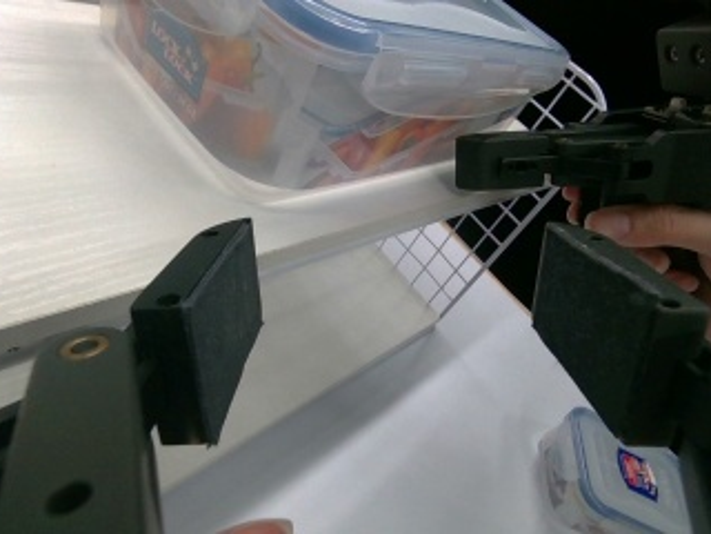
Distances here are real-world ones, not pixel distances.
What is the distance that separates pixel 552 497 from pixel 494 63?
35.2cm

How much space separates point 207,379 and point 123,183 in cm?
10.6

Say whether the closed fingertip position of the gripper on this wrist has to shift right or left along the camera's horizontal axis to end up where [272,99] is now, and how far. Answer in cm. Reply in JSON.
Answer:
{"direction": "left", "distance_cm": 3.3}

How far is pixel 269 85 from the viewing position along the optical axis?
14.9 centimetres

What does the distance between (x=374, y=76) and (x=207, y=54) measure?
0.194 ft

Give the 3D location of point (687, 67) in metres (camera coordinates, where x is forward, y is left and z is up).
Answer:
(0.206, -0.146, 0.087)

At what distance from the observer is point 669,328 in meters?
0.073

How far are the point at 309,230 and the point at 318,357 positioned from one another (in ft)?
0.725

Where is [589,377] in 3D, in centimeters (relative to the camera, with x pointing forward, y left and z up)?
(9.0, -4.5, -2.1)

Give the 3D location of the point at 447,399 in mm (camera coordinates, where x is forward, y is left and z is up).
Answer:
(423, -81, -117)

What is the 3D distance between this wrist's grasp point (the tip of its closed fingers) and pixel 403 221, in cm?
10.2

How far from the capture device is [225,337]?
88 mm

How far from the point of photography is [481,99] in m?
0.210

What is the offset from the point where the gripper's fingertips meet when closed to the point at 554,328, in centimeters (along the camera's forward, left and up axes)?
(-0.5, -3.6, -1.8)

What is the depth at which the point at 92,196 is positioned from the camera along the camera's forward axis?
15.0 cm

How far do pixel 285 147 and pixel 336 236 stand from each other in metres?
0.038

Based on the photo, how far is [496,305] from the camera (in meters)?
0.554

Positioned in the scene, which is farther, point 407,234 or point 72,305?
point 407,234

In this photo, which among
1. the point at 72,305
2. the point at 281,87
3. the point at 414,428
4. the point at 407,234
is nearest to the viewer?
the point at 72,305

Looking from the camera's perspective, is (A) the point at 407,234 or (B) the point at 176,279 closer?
(B) the point at 176,279

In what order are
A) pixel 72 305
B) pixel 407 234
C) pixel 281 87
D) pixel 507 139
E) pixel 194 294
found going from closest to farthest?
pixel 194 294, pixel 72 305, pixel 281 87, pixel 507 139, pixel 407 234

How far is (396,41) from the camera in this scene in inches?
5.58

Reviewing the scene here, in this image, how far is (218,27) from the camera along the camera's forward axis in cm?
15.6

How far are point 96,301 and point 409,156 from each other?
14.3 centimetres

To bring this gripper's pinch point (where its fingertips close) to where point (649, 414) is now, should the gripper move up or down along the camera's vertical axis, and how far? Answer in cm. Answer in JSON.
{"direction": "down", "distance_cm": 2.9}

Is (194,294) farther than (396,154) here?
No

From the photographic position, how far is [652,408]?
78mm
